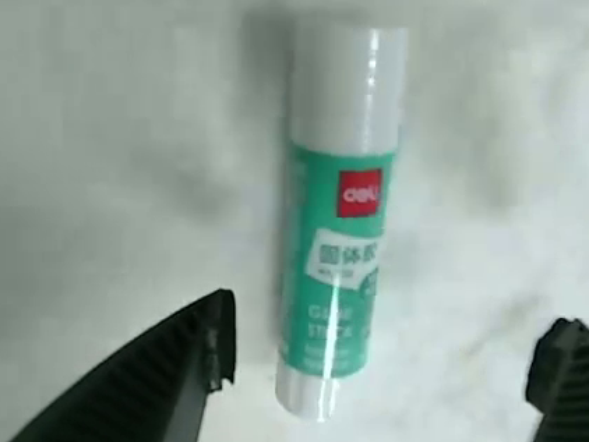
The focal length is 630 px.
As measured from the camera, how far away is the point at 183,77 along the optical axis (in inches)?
5.20

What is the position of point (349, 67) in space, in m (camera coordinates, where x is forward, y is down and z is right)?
(0.128, -0.031, 0.011)

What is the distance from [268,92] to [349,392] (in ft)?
0.264

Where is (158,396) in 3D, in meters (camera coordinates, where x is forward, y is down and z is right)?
(0.103, 0.029, -0.022)

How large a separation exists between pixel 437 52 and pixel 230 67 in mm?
43

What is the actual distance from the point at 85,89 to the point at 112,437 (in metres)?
0.074

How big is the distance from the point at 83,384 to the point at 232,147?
0.196 ft

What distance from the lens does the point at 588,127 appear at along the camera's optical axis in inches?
5.52

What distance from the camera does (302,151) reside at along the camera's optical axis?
0.436 feet

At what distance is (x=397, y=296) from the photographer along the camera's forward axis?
0.153 meters

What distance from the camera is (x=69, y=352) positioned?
0.158 meters

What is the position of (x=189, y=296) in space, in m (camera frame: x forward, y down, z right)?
(0.152, 0.018, -0.026)

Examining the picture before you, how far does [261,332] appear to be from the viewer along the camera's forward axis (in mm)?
157

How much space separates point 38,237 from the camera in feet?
0.480

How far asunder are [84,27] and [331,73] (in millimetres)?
52

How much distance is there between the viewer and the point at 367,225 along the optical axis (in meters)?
0.135

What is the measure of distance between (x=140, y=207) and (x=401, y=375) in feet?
0.256

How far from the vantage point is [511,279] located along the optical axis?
0.152 m
